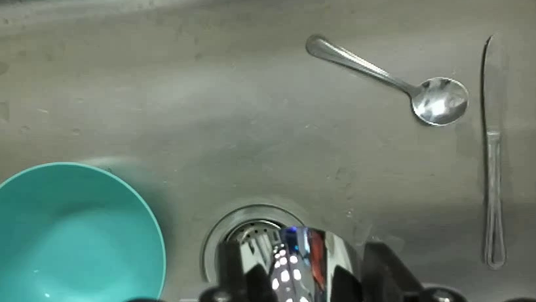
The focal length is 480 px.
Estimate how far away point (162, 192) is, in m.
0.47
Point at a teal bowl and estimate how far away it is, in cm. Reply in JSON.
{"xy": [65, 240], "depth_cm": 46.7}
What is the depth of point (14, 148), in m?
0.46
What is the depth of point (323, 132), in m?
0.46
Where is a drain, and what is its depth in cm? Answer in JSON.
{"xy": [254, 220], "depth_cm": 47.6}
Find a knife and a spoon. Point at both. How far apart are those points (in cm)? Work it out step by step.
Knife: pixel (493, 92), depth ~ 44.9 cm
Spoon: pixel (438, 96), depth ~ 45.0 cm
Offset across the image ~ 5.2 cm
Depth offset = 45.0 - 44.9 = 0.1 cm
Distance = sqrt(offset across the image**2 + depth offset**2) = sqrt(5.2**2 + 0.1**2) = 5.2 cm
